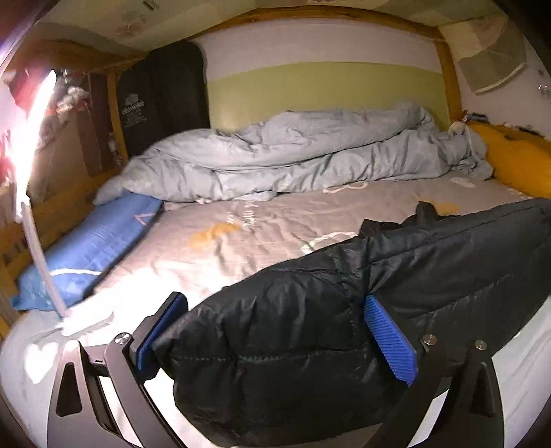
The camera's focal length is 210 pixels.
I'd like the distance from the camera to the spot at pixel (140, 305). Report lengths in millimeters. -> about 289 millimeters
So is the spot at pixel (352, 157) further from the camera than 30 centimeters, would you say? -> yes
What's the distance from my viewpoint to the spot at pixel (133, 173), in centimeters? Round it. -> about 65 centimeters
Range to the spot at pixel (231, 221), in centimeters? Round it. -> about 55 centimeters
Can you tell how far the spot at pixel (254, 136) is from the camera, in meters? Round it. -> about 0.70 meters
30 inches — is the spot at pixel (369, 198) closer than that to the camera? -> yes
